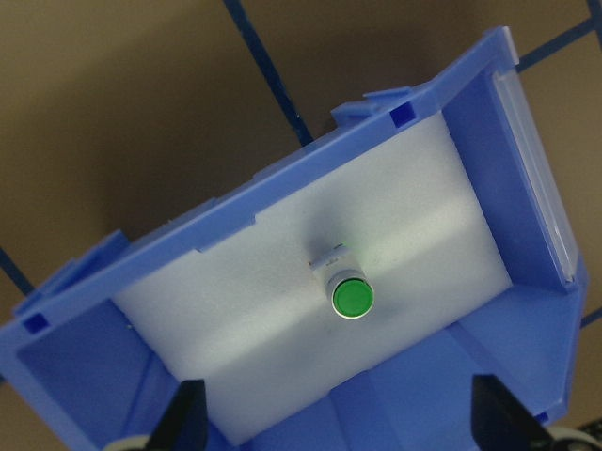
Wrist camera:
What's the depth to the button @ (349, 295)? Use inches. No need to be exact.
Depth: 12 in.

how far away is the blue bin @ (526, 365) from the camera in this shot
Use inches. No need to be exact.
About 12 in.

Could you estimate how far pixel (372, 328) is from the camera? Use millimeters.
About 364 mm.

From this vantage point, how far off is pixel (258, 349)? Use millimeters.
The camera is 354 mm from pixel (258, 349).

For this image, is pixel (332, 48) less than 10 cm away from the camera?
No.

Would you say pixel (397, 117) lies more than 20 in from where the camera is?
No.

